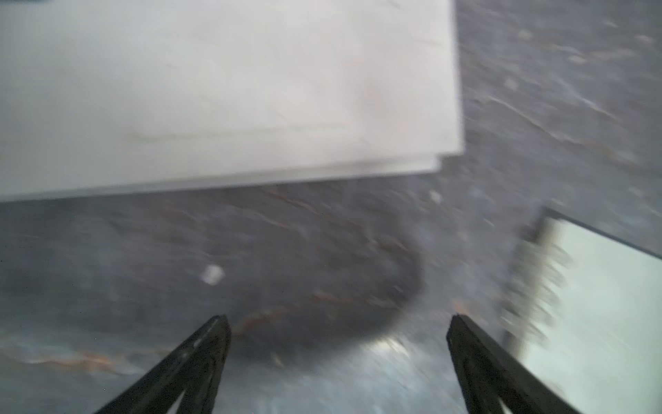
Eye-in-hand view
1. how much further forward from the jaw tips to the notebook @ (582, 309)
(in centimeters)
The notebook @ (582, 309): 2.4 cm.
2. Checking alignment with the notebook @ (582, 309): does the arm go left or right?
The answer is right.
